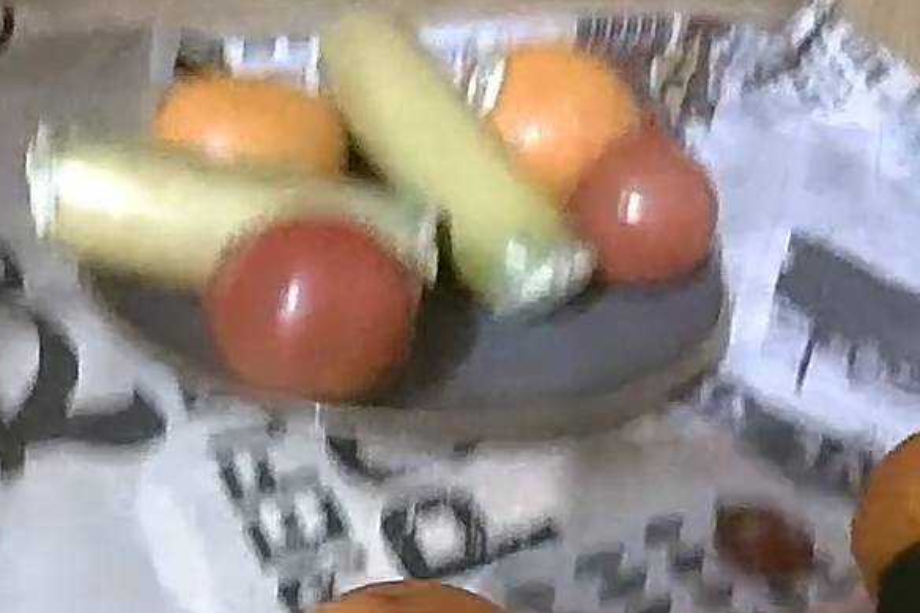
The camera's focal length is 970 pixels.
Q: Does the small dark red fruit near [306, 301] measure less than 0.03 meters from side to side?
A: Nope
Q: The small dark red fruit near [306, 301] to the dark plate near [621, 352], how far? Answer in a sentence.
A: The estimated distance from the dark plate near [621, 352] to the small dark red fruit near [306, 301] is 0.102 meters.
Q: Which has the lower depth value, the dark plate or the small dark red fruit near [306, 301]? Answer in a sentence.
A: Of the two, the dark plate and the small dark red fruit near [306, 301], the one nearest the camera is the small dark red fruit.
